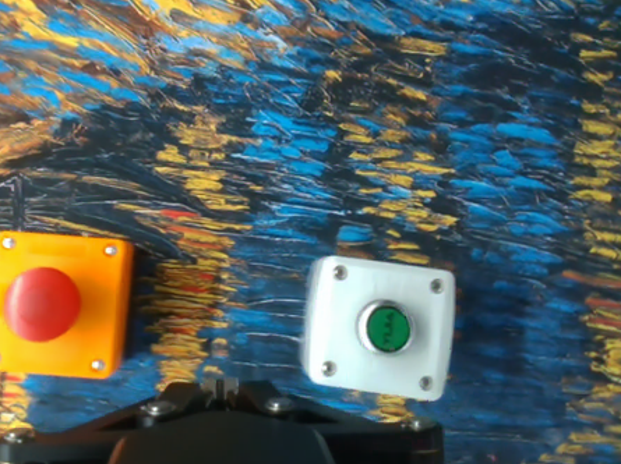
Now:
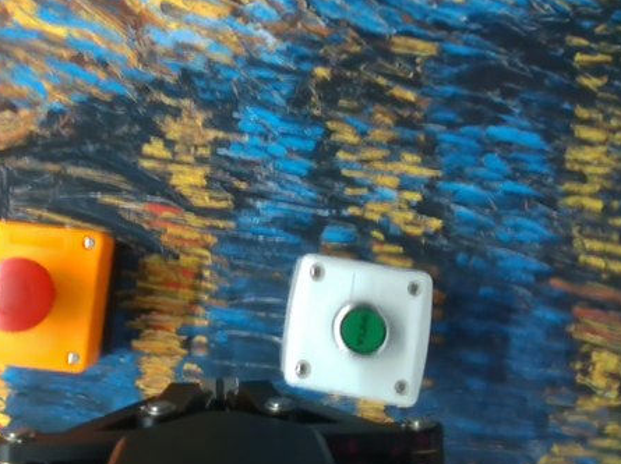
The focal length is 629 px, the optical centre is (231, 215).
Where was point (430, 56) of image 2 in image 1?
[439, 56]
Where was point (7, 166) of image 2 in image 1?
[22, 175]
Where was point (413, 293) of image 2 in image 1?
[436, 290]
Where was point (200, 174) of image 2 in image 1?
[215, 178]
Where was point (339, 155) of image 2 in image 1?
[353, 156]
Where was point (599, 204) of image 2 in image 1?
[608, 196]
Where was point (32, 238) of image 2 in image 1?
[54, 248]
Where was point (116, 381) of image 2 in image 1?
[137, 385]
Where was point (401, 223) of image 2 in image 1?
[416, 221]
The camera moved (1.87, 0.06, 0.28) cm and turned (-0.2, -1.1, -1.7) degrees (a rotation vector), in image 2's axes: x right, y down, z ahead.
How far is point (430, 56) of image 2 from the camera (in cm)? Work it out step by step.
In image 1: (439, 56)
Lens distortion: small
Without the rotation = (439, 56) rotated by (0.2, 1.1, 1.7) degrees = (457, 59)
Parallax in x = 457 - 430 = 27 px
Pixels from centre = 457 - 231 = 226 px
Depth = (focal length * move right - pixels from centre * move ahead) / parallax = (629 * 1.87 - 226 * 0.28) / 27 = (1176.23 - 63.28) / 27 = 1112.95 / 27 = 41.2 cm
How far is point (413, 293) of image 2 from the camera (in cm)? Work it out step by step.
In image 1: (436, 290)
Lens distortion: small
Without the rotation = (436, 290) rotated by (0.2, 1.1, 1.7) degrees = (447, 295)
Parallax in x = 447 - 413 = 34 px
Pixels from centre = 447 - 231 = 216 px
Depth = (focal length * move right - pixels from centre * move ahead) / parallax = (629 * 1.87 - 216 * 0.28) / 34 = (1176.23 - 60.48) / 34 = 1115.75 / 34 = 32.8 cm
